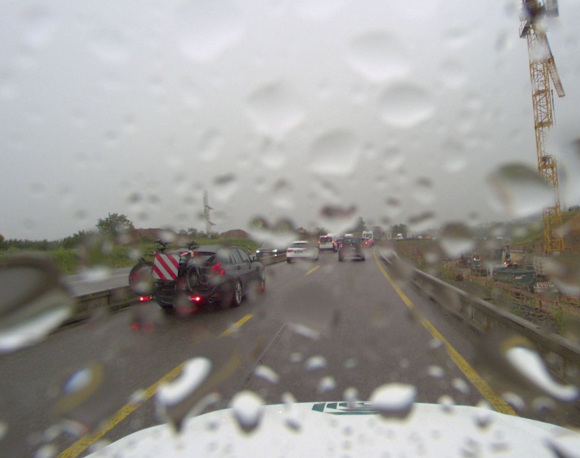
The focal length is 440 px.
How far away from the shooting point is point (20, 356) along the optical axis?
718cm

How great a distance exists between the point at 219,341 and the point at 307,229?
19.1 metres

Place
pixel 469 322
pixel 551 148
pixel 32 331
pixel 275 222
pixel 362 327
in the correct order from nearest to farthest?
pixel 469 322, pixel 362 327, pixel 32 331, pixel 275 222, pixel 551 148

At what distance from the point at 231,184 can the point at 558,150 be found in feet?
169

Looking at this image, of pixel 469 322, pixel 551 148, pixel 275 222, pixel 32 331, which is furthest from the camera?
pixel 551 148

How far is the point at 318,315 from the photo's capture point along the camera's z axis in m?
8.72

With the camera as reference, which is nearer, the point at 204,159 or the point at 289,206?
the point at 204,159

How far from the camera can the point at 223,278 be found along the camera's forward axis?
353 inches

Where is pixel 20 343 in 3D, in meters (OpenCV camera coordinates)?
(-4.45, 1.91, 7.90)

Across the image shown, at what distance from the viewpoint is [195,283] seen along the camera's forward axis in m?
8.57

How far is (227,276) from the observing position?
29.8ft

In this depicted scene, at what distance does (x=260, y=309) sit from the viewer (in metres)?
9.91

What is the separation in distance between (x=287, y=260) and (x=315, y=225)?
2753 mm

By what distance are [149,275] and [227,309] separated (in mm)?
1623

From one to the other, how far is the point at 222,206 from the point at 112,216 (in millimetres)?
1953

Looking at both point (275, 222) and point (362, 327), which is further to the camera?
point (275, 222)

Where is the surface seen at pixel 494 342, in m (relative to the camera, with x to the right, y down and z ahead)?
(2.83, 1.54, 5.68)

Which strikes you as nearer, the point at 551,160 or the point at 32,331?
the point at 32,331

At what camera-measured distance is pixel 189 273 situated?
8620 mm

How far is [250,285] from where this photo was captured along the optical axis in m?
9.12

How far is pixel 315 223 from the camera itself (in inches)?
1085

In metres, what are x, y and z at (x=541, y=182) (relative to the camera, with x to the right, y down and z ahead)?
(30.62, -5.62, 49.54)

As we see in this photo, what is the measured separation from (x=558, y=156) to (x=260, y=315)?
168ft
